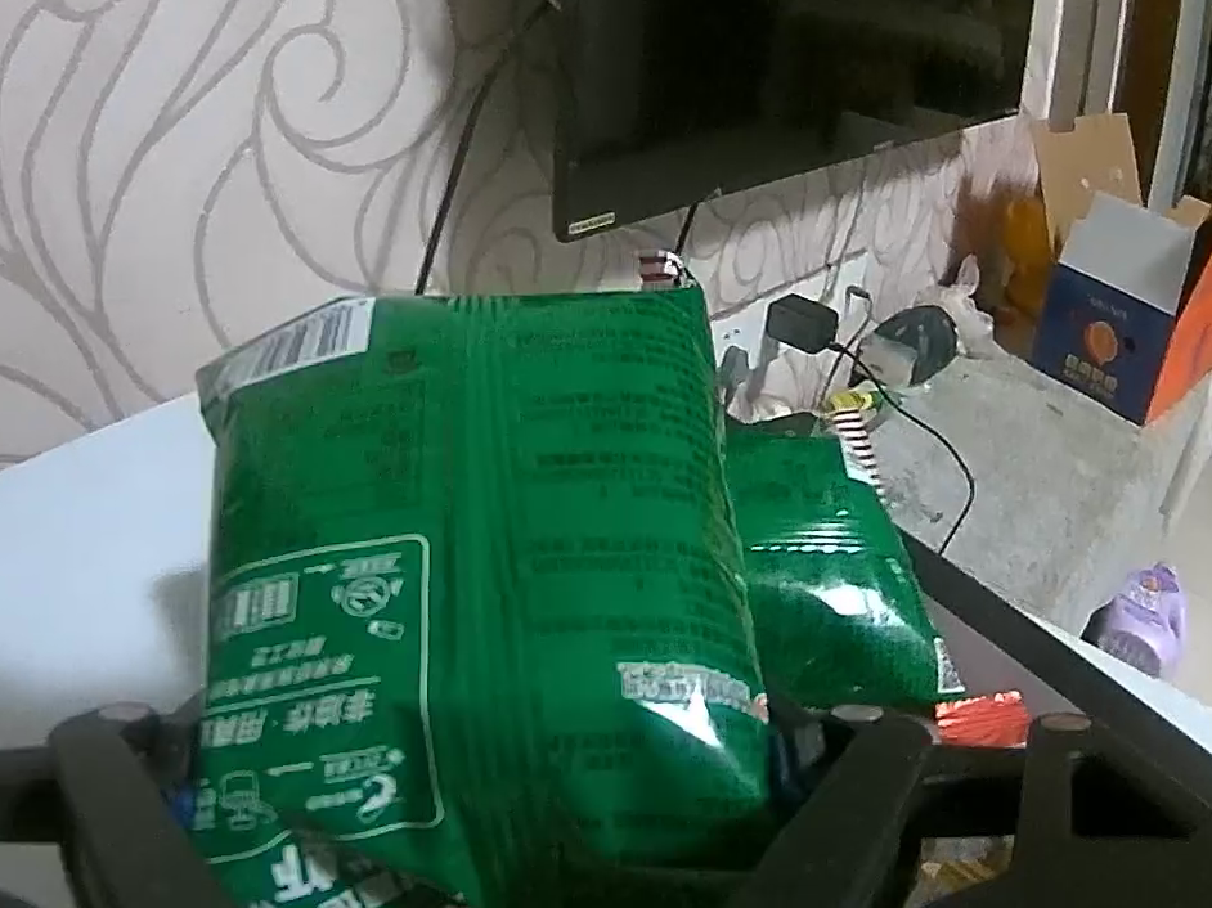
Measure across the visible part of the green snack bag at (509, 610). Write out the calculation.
True size ≈ 6.6 cm
Edge pixels: (207, 633), (747, 593)
Apparent size = √((747 - 207)² + (633 - 593)²) = 541 px
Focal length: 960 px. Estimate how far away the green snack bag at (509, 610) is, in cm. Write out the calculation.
Depth = focal length × true size / apparent size = 960 × 6.6 / 541 = 11.7 cm
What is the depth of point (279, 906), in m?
0.091
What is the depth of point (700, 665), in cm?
10.1
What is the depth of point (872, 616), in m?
0.222
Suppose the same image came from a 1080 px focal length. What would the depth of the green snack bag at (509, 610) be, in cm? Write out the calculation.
Depth = focal length × true size / apparent size = 1080 × 6.6 / 541 = 13.2 cm
